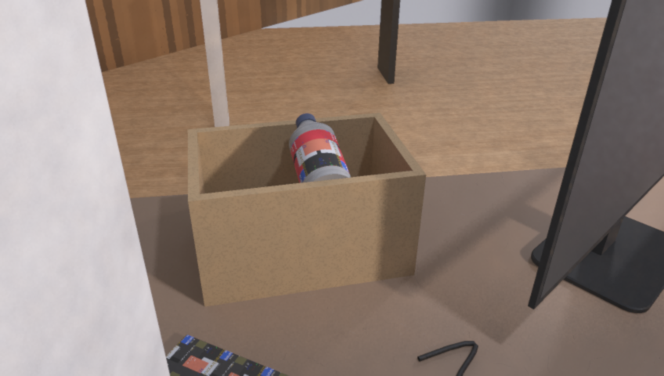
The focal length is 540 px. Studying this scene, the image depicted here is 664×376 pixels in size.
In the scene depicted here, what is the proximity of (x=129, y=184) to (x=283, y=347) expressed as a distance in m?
2.17

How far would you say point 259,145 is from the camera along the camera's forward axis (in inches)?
32.48

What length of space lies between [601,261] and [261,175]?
0.53m

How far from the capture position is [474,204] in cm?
94.2

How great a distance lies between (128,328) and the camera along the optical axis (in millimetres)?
320

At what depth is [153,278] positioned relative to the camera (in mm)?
771

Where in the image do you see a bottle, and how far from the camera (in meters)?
(316, 151), 0.702 meters

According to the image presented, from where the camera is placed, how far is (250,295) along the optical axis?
732mm

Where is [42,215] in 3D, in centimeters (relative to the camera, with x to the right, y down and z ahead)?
(-12.3, 1.2, 22.9)

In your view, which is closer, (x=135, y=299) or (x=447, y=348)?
(x=135, y=299)

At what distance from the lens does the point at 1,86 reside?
19.9 centimetres

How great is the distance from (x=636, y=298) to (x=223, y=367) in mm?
554

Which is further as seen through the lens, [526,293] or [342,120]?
[342,120]

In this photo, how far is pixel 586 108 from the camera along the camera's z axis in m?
0.48

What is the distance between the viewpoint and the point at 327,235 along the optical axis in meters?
0.71

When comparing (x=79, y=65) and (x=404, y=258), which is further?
(x=404, y=258)

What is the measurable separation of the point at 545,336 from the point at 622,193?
0.695 feet

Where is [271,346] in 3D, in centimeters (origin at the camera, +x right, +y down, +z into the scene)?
(-7.5, 19.7, 66.6)
